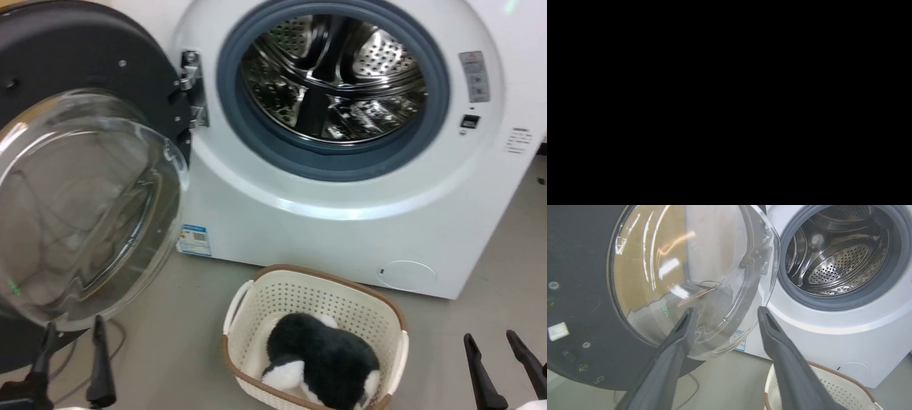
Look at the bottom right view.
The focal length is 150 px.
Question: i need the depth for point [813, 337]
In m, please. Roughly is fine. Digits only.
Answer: 0.54

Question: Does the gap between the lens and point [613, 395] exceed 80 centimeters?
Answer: No.

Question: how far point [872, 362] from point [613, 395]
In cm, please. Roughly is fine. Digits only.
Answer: 94

